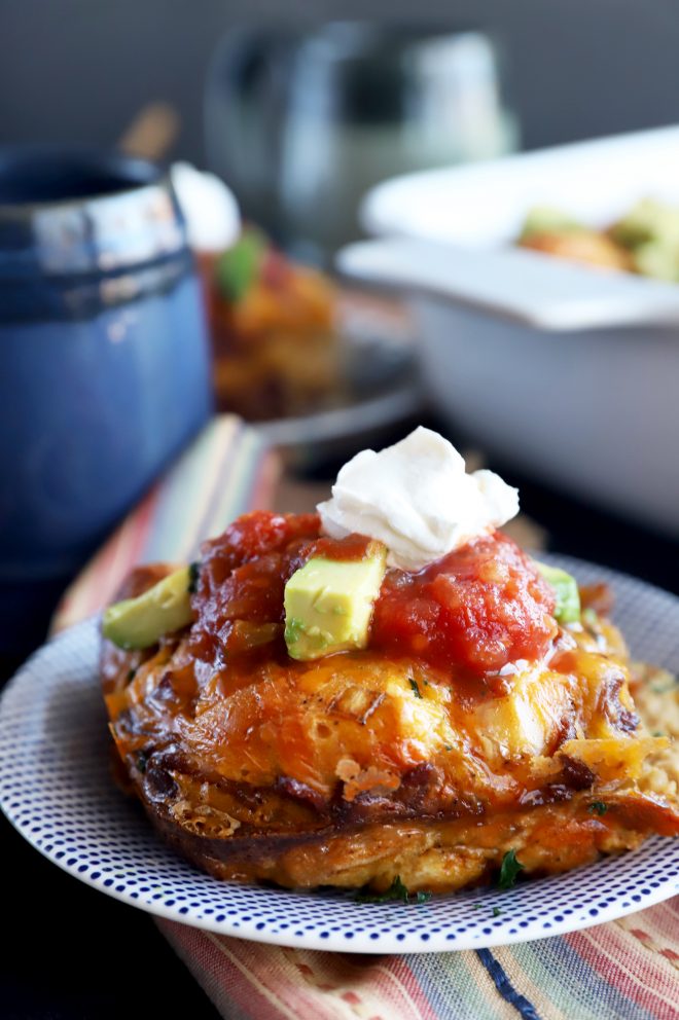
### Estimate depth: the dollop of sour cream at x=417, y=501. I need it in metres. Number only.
0.298

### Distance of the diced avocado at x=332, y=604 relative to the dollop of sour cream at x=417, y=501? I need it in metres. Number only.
0.023

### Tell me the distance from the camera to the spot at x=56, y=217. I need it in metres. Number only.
0.378

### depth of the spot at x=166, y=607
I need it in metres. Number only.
0.317

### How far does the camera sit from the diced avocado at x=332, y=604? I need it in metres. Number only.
0.287

